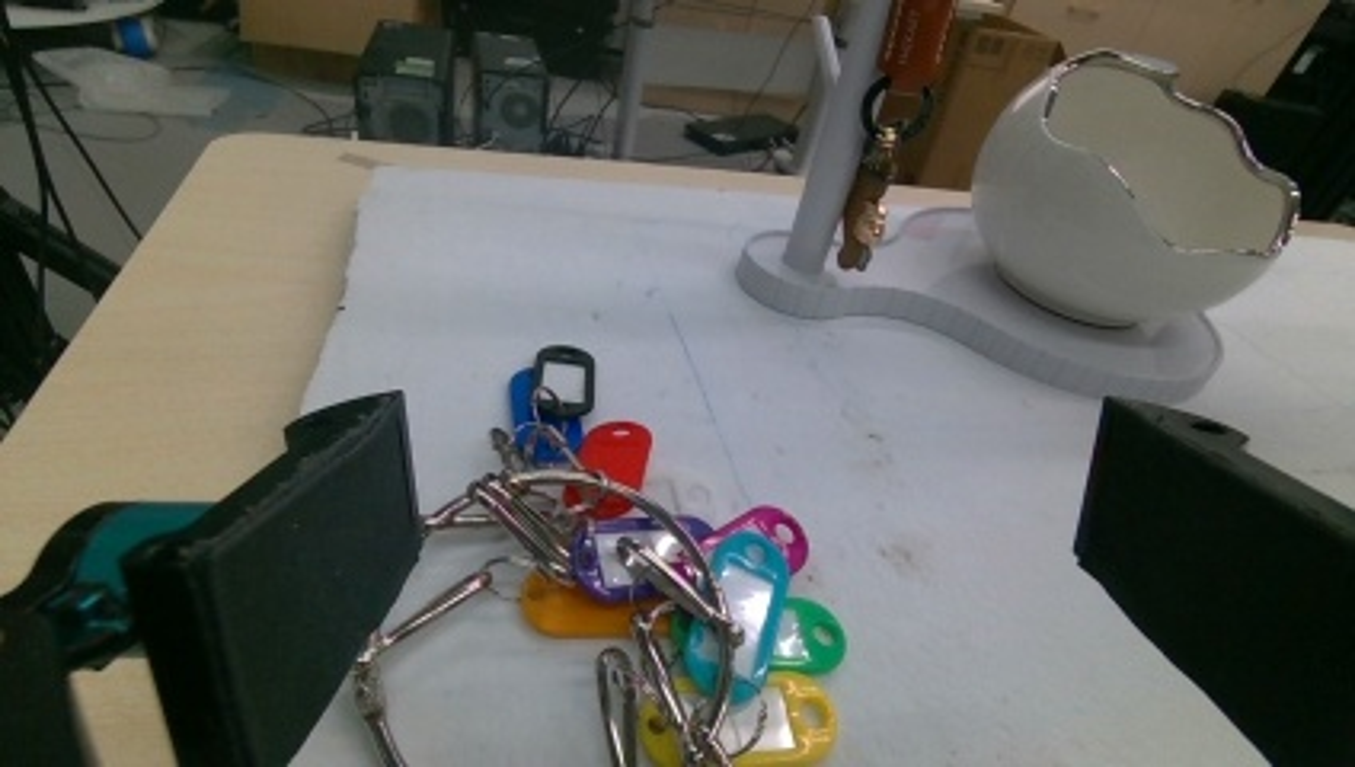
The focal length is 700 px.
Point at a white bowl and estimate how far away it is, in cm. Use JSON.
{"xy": [1136, 215], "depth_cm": 28.1}
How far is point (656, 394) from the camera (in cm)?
25.9
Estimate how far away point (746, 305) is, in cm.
32.1
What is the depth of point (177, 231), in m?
0.320
